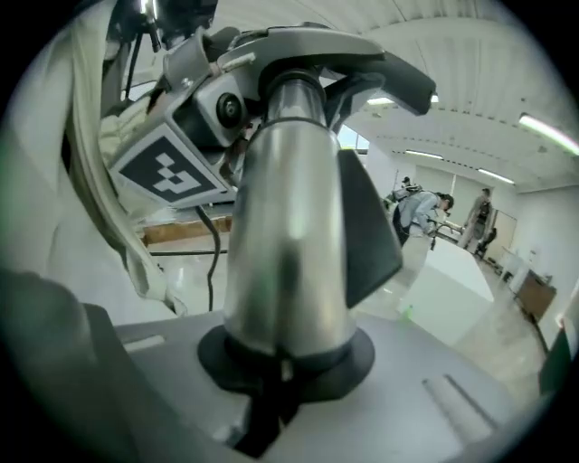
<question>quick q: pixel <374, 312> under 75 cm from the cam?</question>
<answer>No</answer>
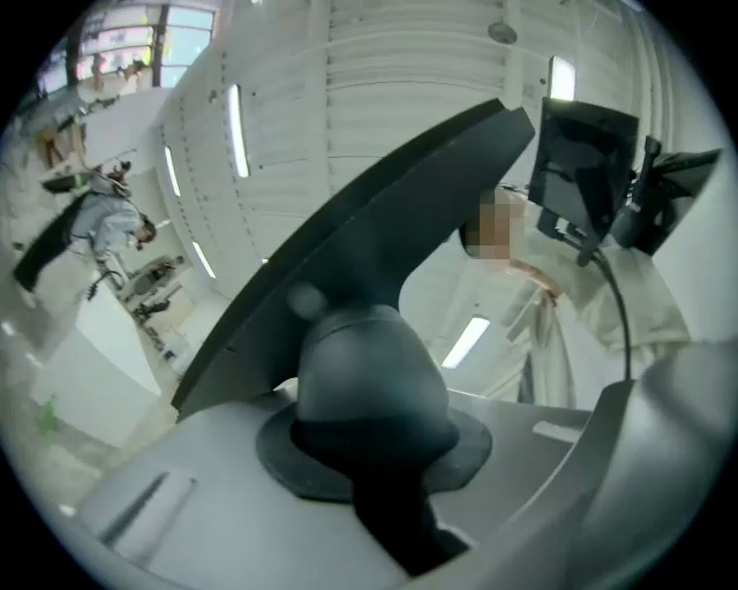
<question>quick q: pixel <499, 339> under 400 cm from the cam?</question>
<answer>Yes</answer>
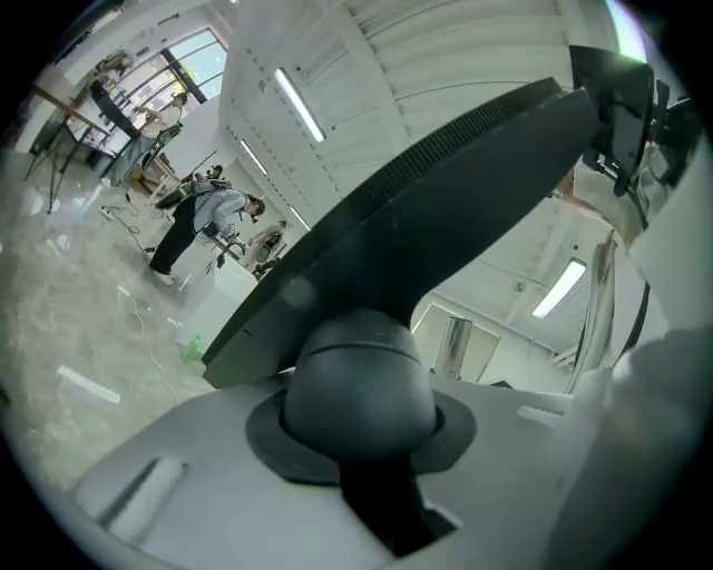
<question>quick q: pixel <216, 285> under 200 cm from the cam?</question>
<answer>Yes</answer>
